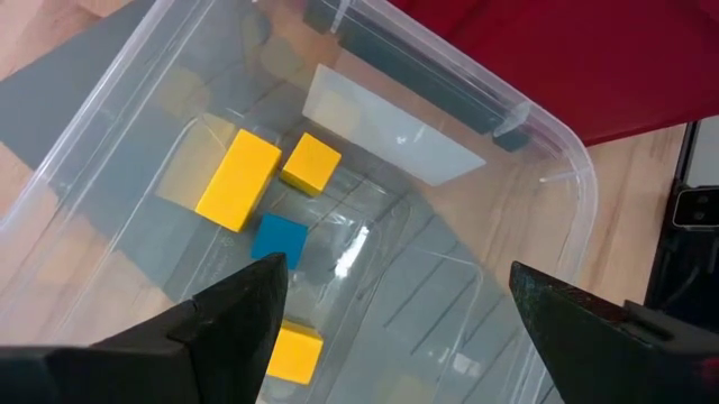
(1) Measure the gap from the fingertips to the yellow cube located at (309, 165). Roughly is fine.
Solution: Looks like 15 cm.
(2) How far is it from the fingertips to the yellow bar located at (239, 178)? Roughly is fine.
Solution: Close to 16 cm.
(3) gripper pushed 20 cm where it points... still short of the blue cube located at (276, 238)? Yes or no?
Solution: no
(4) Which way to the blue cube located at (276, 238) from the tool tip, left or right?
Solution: My answer: left.
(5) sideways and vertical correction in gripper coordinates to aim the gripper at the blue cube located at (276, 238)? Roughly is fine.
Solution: Go 7 cm to the left and 5 cm down.
